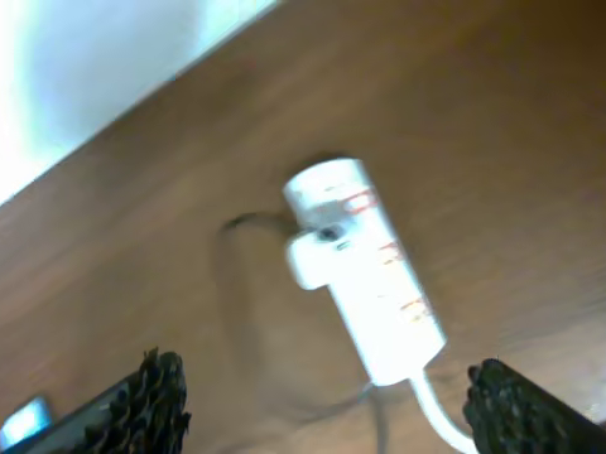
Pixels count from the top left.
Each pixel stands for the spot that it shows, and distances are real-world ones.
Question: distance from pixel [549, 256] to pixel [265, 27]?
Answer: Approx. 37.4 cm

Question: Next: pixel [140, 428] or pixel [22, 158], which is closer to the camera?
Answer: Pixel [140, 428]

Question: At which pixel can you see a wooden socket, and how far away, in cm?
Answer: I don't see a wooden socket.

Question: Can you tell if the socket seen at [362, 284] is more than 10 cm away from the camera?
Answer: Yes

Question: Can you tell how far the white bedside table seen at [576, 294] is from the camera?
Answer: I don't see any white bedside table in this image.

